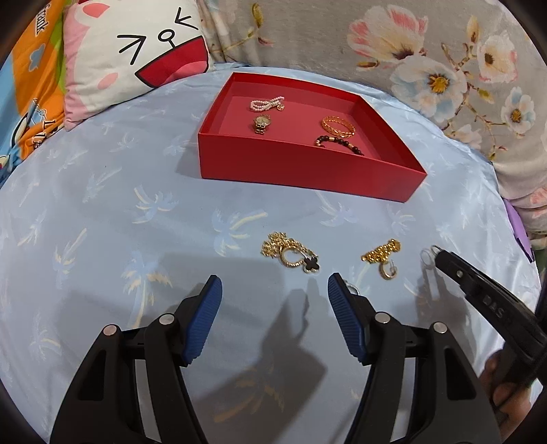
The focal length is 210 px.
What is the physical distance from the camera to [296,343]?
11.8 cm

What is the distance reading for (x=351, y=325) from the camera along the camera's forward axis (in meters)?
0.08

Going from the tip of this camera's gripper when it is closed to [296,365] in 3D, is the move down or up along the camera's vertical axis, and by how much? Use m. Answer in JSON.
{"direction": "down", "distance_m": 0.054}

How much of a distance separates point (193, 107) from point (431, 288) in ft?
1.30

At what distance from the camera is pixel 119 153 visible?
0.20 metres

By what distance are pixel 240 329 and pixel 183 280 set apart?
0.05m

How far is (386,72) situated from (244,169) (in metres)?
0.48

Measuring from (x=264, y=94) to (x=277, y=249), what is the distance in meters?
0.30

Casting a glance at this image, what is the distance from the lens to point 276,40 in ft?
1.21

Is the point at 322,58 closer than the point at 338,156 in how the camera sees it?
No

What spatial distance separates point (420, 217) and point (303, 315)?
0.647 ft

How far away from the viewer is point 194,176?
0.623 ft

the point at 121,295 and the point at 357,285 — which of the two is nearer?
the point at 121,295

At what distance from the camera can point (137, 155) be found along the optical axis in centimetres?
19.6

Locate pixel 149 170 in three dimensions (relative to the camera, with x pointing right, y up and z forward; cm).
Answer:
(-12.7, 5.2, 18.4)

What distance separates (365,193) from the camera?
0.21 meters

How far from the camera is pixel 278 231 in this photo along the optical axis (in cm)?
16.8

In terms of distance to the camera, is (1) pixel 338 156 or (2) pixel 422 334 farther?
(1) pixel 338 156

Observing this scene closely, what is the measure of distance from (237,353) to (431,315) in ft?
0.56

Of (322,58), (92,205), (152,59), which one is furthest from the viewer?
(322,58)

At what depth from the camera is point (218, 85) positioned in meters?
0.34

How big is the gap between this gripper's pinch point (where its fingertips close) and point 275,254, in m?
0.03

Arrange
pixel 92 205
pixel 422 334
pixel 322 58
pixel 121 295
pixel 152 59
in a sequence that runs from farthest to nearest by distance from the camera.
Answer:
pixel 322 58
pixel 152 59
pixel 92 205
pixel 121 295
pixel 422 334

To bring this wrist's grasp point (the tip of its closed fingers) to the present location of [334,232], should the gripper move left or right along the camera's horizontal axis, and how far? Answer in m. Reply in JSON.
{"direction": "right", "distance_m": 0.053}

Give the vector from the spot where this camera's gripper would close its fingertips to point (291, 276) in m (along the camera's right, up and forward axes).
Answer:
(0.013, -0.004, 0.016)

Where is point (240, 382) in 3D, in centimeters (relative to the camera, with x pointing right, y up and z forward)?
(-2.0, -9.5, 9.7)

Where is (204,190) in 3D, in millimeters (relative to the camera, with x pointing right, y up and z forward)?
(-62, 29, 181)
